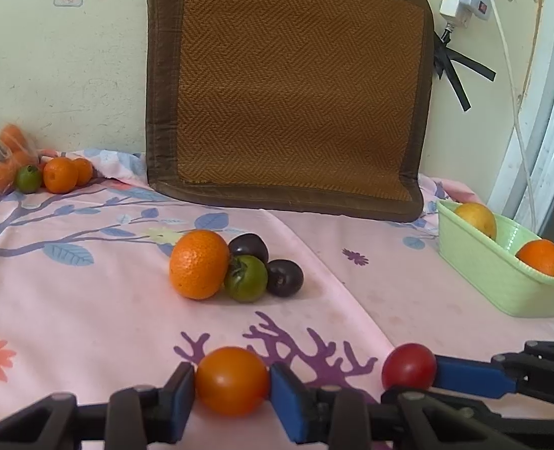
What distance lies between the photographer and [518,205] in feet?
2.069

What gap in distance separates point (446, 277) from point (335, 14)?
0.336 m

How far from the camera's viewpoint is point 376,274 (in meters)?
0.307

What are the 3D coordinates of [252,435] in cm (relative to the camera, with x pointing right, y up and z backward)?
(-0.9, -8.8, -14.0)

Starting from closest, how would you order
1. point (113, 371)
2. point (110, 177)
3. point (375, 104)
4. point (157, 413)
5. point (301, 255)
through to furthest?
1. point (157, 413)
2. point (113, 371)
3. point (301, 255)
4. point (110, 177)
5. point (375, 104)

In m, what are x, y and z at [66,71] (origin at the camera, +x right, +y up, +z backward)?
(-0.233, 0.188, -0.360)

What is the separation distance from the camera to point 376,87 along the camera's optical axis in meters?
0.479

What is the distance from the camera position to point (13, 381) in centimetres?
12.6

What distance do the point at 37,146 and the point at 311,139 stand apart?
1.122 feet

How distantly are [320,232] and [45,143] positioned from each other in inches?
13.24

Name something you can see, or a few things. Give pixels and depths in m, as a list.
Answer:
- green tomato (245, 277): 0.217 m
- brown woven cushion (294, 83): 0.445 m
- green basket (501, 285): 0.301 m
- orange tomato (232, 379): 0.133 m
- yellow fruit (477, 219): 0.361 m

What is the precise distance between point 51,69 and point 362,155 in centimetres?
41.6

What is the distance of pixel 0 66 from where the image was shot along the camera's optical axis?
322 millimetres

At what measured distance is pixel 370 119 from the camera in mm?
494

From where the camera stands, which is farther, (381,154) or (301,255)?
(381,154)

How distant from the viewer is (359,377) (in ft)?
0.615

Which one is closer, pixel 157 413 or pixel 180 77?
pixel 157 413

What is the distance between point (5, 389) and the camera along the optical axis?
0.396 ft
